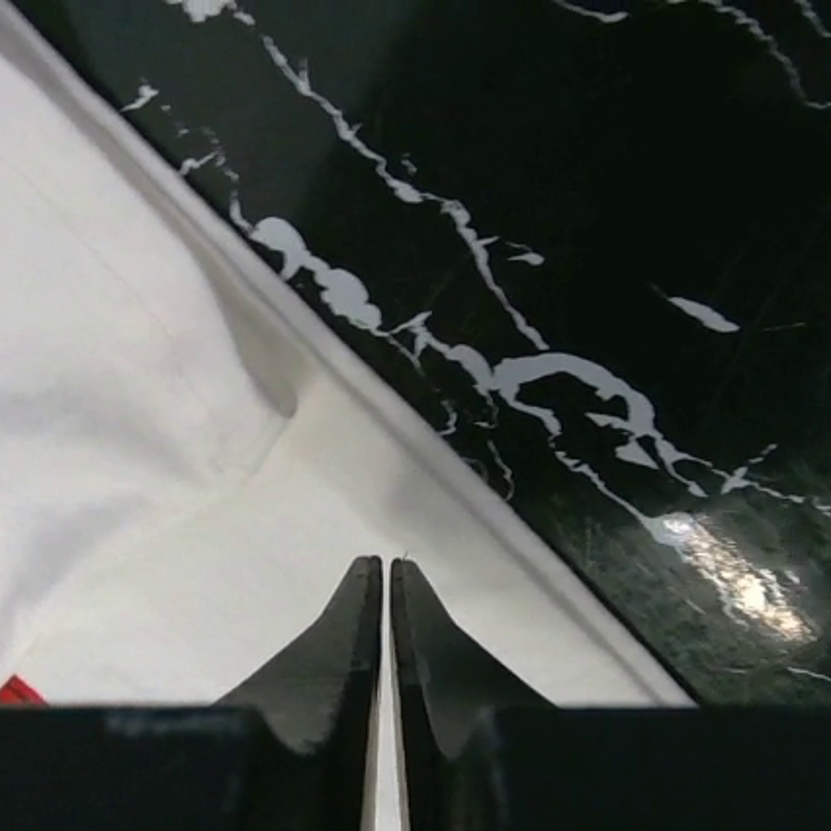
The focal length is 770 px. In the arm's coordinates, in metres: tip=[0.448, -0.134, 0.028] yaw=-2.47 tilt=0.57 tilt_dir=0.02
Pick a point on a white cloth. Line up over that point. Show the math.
White cloth: at (4, 382)
Going straight down, the gripper lands at: (419, 534)
Offset right in the image ~ -0.116 m
Offset up in the image ~ 0.014 m
Image right, in the arm's axes = (cos(yaw), sin(yaw)) = (cos(-2.47), sin(-2.47)) = (-0.783, -0.622)
Image up, in the arm's axes = (-sin(yaw), cos(yaw)) = (0.622, -0.783)
Move = offset right * image right + offset up * image up = -0.116 * (-0.783, -0.622) + 0.014 * (0.622, -0.783) = (0.100, 0.061) m
Goal = tip + move = (0.448, -0.134) + (0.100, 0.061) = (0.548, -0.073) m
Distance to move = sqrt(0.100**2 + 0.061**2) = 0.117 m
Lined up before moving (within 0.02 m)? 0.117 >= 0.02, so no
